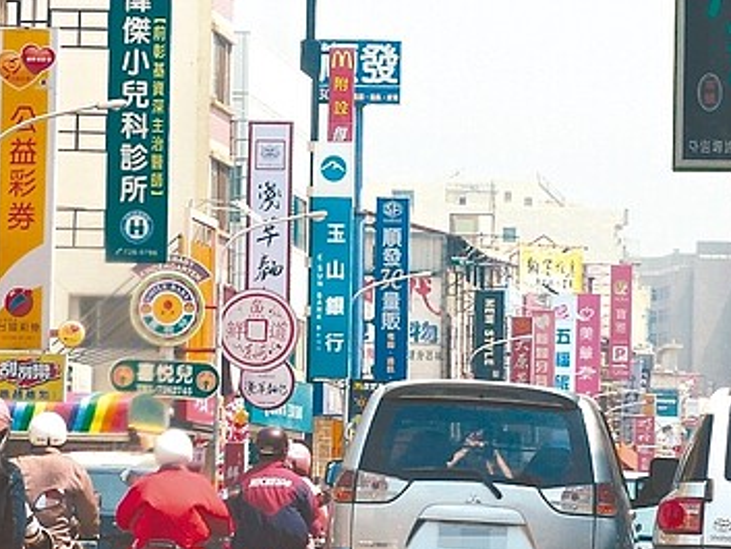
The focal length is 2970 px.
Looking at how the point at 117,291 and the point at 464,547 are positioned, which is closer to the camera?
the point at 464,547

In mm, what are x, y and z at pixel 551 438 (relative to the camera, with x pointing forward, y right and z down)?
(17097, 1070, 939)

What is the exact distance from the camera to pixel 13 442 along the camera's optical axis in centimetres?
4308

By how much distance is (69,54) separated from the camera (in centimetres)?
7637

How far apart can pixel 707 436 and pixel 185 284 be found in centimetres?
4222

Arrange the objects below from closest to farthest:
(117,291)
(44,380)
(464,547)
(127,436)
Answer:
1. (464,547)
2. (127,436)
3. (44,380)
4. (117,291)

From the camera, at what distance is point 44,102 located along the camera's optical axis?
46041 millimetres

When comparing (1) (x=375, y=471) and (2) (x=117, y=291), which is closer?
(1) (x=375, y=471)

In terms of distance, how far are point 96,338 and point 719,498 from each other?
60.4 m

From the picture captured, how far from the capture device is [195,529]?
1807cm

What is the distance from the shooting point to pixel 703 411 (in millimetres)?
15014

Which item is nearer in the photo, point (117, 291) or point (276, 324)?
point (276, 324)

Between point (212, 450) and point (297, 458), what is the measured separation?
35994mm

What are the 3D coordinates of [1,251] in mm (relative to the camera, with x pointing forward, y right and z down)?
(47074, -5786, -361)

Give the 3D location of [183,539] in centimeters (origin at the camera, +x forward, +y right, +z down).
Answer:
(1810, -111, 162)

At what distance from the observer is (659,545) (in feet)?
46.6

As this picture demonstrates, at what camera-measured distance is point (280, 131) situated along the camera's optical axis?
74.4m

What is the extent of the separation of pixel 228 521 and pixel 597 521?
255 cm

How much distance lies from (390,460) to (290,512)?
4529 mm

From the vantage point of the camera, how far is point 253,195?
243ft

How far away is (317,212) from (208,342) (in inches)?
203

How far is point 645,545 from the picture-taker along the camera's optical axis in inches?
897

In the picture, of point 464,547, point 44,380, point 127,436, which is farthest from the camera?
point 44,380
